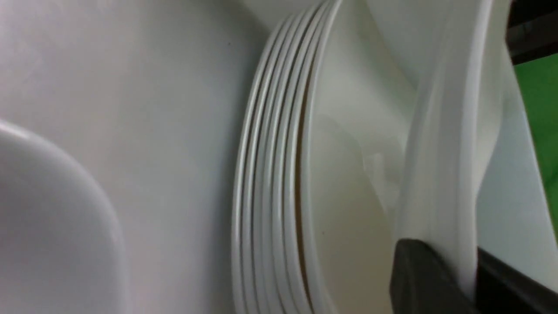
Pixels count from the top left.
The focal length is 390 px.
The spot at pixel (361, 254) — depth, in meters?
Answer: The distance from the camera to the spot at pixel (361, 254) is 0.255 m.
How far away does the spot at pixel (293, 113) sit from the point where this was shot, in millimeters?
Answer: The distance from the camera to the spot at pixel (293, 113) is 212 mm.
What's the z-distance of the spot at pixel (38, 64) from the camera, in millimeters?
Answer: Seen from the camera, the spot at pixel (38, 64) lies at a depth of 171 mm.
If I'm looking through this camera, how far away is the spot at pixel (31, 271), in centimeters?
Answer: Relative to the camera, the spot at pixel (31, 271) sits at a depth of 14.9 cm.
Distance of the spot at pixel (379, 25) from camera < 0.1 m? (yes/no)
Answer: No
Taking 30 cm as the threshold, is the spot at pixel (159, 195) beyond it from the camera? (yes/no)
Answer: No
